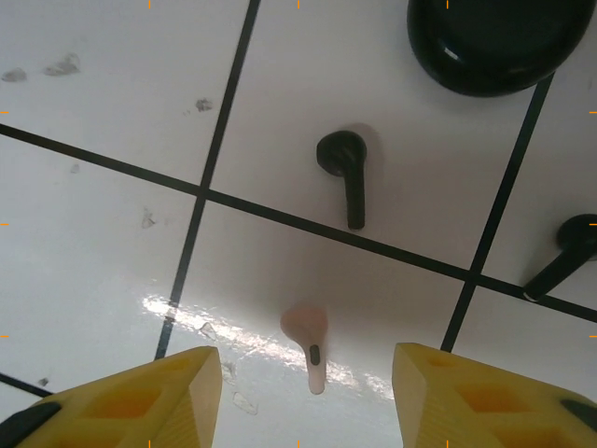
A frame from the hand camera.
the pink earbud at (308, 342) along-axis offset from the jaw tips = 31 millimetres.
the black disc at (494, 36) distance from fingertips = 103 millimetres.
